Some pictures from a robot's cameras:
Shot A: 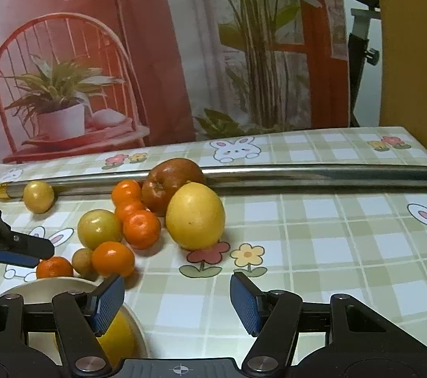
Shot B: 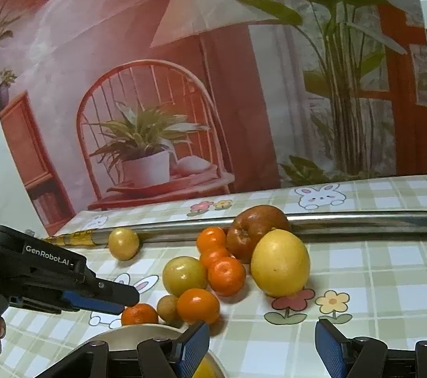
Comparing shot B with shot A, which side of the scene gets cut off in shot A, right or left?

Left.

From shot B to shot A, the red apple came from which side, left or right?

Right.

